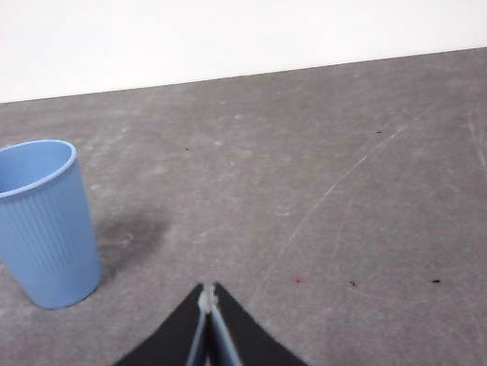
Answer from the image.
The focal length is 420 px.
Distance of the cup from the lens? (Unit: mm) Looking through the camera, the cup is about 270mm away.
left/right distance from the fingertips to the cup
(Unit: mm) For the fingers to line up with the cup, the hand should shift 111mm left.
